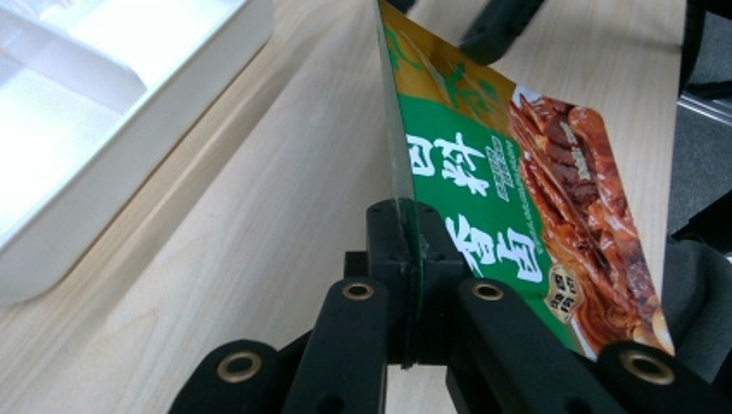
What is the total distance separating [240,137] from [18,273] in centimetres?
11.7

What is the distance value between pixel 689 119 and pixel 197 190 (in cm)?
129.3

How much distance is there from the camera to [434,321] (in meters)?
0.080

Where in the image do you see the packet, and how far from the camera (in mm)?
(484, 173), 161 mm

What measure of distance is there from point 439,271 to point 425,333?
0.014m

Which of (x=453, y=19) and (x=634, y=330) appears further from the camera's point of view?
(x=453, y=19)

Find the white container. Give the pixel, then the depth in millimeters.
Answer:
(104, 104), 211 millimeters

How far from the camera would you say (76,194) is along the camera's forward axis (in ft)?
0.492

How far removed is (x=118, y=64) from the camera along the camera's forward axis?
0.520 feet

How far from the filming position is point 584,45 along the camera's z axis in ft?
0.924

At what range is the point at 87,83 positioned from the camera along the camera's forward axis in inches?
7.71

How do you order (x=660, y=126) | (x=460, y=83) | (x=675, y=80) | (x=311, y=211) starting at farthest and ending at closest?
(x=675, y=80) → (x=660, y=126) → (x=311, y=211) → (x=460, y=83)

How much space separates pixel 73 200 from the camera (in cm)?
15.0

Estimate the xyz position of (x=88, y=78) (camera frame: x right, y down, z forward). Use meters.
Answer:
(-0.141, -0.065, 0.189)

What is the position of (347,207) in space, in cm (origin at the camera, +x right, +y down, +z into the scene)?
(-0.9, 0.1, 20.6)

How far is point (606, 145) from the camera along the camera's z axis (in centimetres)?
23.3

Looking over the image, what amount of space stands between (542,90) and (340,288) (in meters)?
0.243

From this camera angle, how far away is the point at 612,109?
0.256 metres
